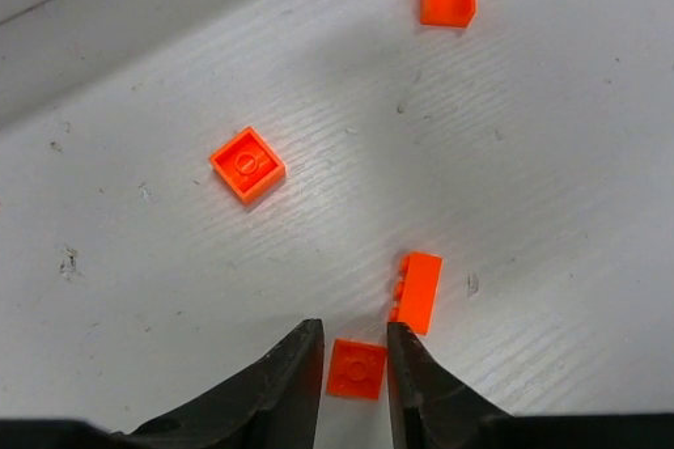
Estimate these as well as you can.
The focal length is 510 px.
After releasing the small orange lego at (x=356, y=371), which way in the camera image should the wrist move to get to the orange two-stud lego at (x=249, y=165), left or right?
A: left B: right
A
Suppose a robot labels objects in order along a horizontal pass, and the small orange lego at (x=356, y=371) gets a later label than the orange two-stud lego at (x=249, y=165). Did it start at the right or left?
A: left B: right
A
